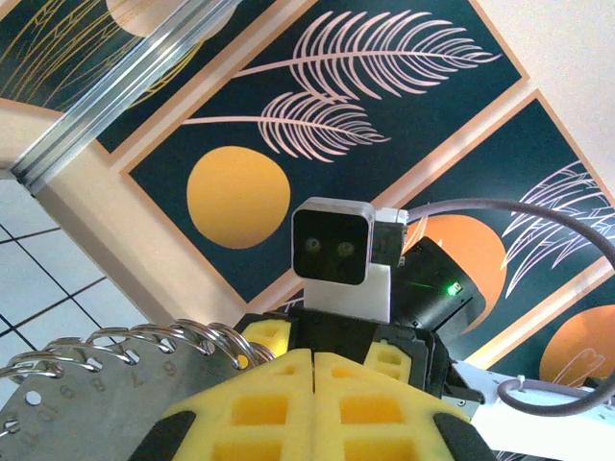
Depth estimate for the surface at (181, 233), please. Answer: That's 66.9 cm.
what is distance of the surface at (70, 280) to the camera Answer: Maybe 51.8 cm.
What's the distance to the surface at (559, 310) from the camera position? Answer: The camera is 69.9 cm from the surface at (559, 310).
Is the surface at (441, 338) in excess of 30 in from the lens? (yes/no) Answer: no
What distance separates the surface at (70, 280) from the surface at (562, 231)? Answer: Looks like 80.0 cm.
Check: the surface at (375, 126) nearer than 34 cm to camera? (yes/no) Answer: no
